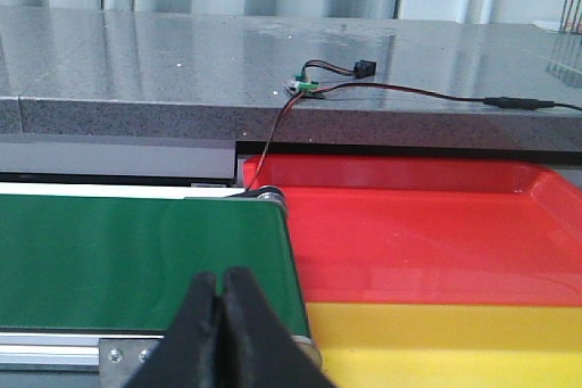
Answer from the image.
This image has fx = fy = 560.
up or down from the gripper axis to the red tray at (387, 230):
down
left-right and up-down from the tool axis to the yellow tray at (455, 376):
right 5.8 inches / down 7.1 inches
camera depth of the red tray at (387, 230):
20.6 inches
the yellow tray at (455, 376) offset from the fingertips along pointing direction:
7.4 inches
